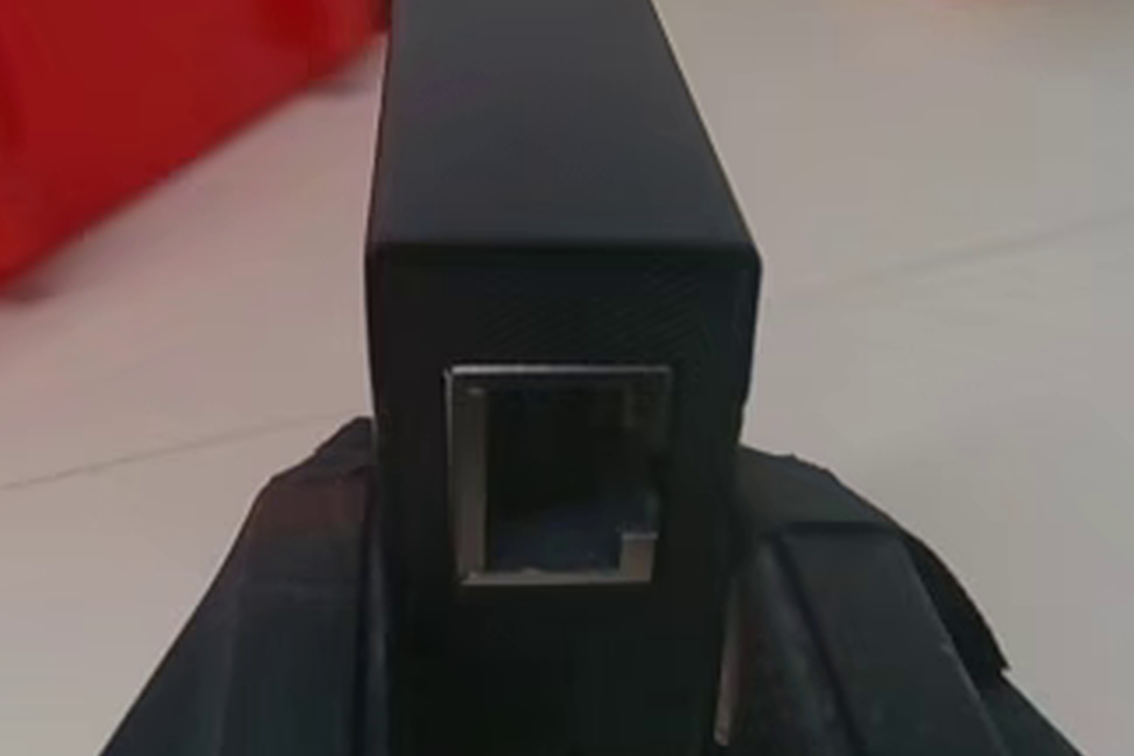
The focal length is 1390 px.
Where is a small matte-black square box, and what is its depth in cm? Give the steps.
Position in the image: (554, 432)
Endpoints: (383, 477), (729, 477)
Size in the image = 729 - 383 = 346 px
Actual size ≈ 1.8 cm
Depth = focal length × actual size / size in the image = 1390 × 1.8 / 346 = 7.2 cm
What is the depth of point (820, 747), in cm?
6.5
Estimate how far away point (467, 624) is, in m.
0.08
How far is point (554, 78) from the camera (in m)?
0.09
